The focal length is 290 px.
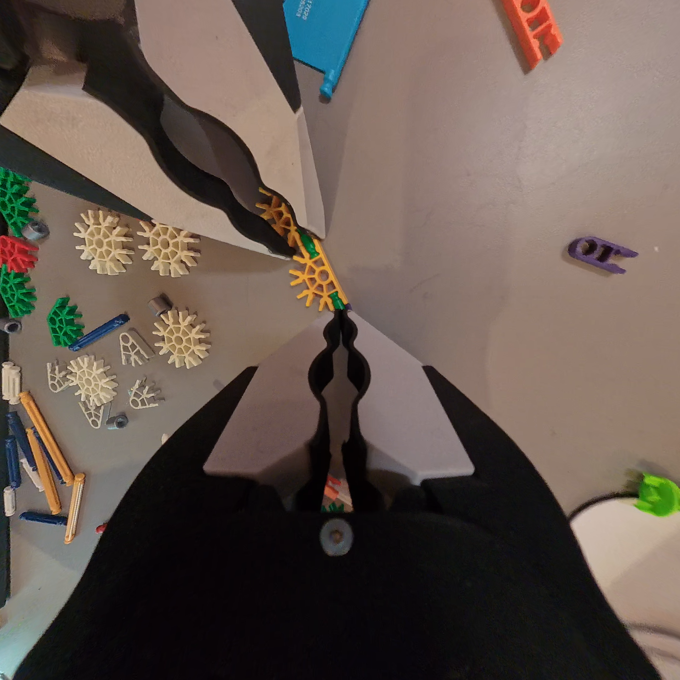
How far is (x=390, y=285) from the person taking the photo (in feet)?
0.50

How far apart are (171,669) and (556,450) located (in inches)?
7.23

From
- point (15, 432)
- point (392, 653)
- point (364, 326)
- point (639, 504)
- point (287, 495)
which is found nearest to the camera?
point (392, 653)

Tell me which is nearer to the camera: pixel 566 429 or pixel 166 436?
pixel 566 429

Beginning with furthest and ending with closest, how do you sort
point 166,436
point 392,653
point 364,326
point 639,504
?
point 166,436 > point 639,504 > point 364,326 > point 392,653

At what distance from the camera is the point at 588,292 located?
0.13 meters

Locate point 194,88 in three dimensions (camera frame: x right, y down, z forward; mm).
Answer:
(-39, -68, 77)

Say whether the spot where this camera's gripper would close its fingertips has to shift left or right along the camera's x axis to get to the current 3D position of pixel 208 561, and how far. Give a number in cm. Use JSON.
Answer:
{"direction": "left", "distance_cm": 2.2}

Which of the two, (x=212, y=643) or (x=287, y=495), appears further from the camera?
(x=287, y=495)

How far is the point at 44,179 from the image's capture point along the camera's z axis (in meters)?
0.09

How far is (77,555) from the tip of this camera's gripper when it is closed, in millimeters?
359

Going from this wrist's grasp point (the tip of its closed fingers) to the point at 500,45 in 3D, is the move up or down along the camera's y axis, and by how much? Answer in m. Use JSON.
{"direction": "up", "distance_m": 0.107}

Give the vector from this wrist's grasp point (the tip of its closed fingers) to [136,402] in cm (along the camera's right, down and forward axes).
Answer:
(-14.8, 6.0, 5.4)

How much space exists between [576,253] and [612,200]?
0.084 ft

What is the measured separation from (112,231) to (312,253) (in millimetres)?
128

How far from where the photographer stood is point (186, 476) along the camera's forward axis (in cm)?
6.2

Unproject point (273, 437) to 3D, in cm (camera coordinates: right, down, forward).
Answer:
(-1.6, 2.4, 7.1)

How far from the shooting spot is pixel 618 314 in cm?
13.3

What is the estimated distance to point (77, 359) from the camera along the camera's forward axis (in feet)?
0.69

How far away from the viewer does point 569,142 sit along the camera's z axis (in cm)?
12.1

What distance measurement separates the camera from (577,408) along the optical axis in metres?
0.15

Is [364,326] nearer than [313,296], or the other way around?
[364,326]

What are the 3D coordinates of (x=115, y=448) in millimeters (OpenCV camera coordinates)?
(-178, 86, 227)

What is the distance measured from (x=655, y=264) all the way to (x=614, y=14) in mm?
98

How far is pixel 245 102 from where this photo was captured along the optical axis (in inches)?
3.23

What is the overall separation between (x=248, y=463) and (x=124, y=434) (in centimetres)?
21.8

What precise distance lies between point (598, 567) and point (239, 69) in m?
0.28
